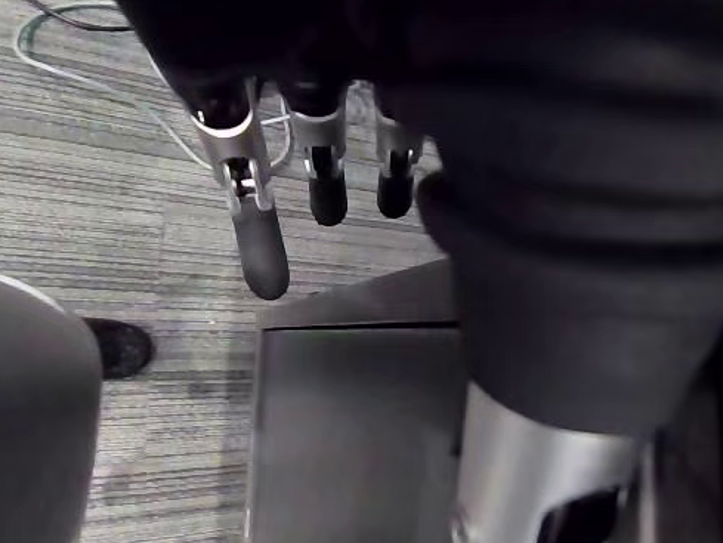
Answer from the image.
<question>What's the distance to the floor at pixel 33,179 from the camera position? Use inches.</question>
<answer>20 in.</answer>
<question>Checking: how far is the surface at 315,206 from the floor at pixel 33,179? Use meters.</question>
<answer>Close to 0.48 m.</answer>
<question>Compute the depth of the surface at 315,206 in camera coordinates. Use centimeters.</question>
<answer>18 cm.</answer>
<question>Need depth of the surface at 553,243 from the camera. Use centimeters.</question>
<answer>Approximately 6 cm.</answer>
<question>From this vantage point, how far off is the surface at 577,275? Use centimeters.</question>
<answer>The camera is 6 cm from the surface at 577,275.</answer>
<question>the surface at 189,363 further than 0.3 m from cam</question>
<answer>yes</answer>
